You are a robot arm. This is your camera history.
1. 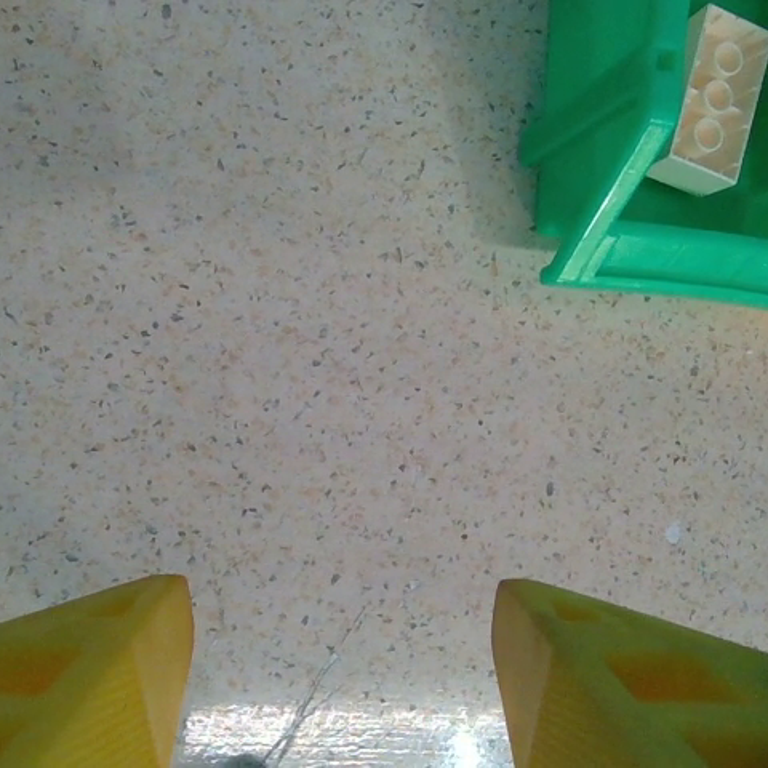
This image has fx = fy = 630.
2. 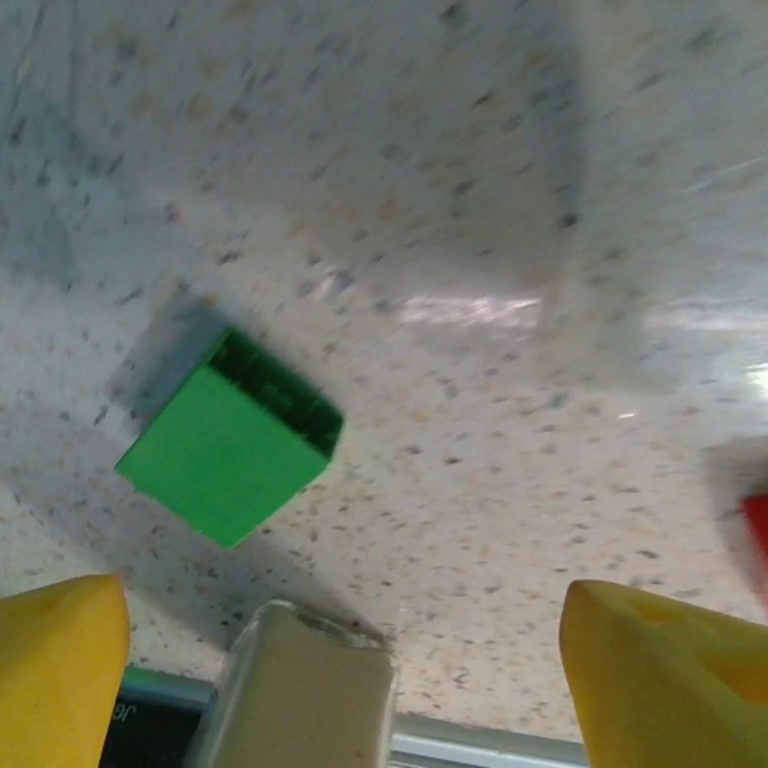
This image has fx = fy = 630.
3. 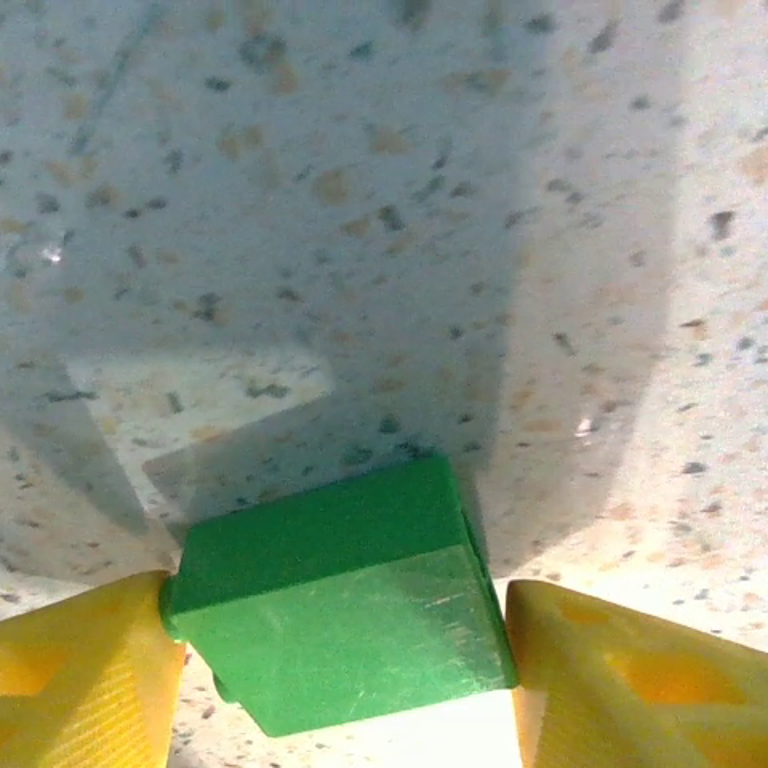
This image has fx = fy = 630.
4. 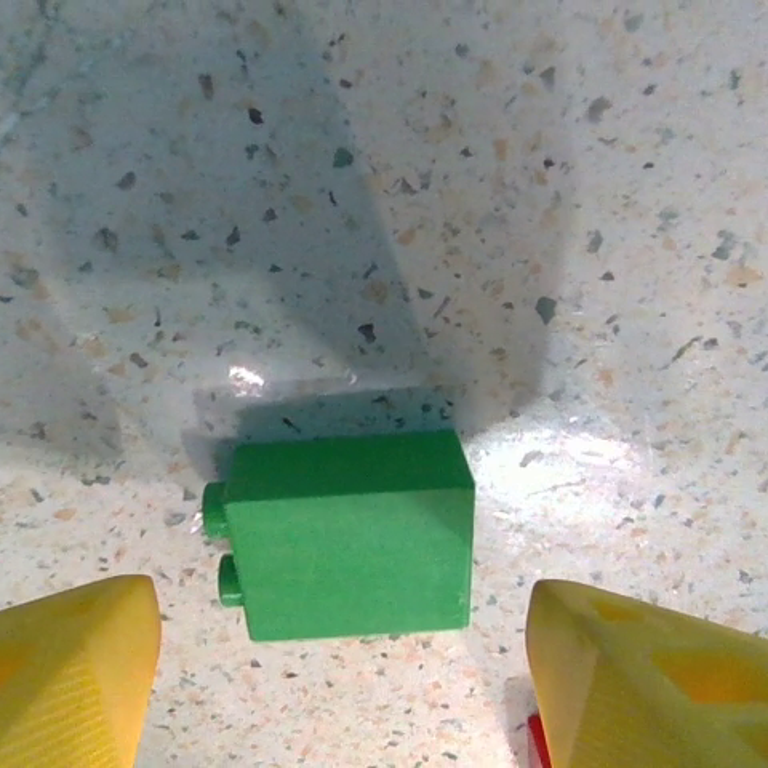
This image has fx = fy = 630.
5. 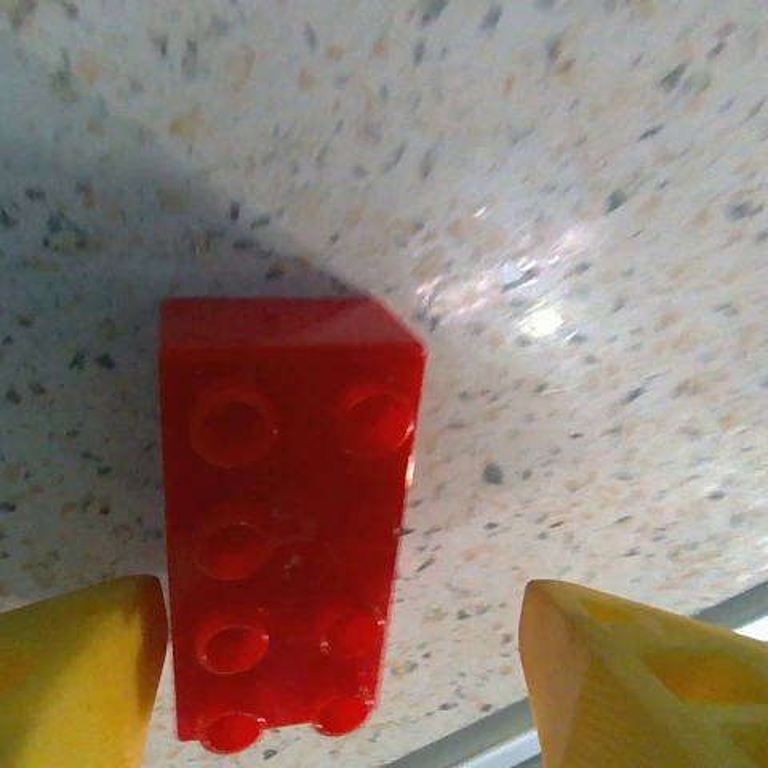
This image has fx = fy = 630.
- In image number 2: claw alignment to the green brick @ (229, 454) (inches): left by 0.9 and up by 0.1
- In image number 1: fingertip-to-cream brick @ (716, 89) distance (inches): 10.2
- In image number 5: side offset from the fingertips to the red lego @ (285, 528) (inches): left by 0.3
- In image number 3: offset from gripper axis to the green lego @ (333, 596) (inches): left by 0.0 and up by 0.5
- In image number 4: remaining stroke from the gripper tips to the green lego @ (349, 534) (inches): 0.4
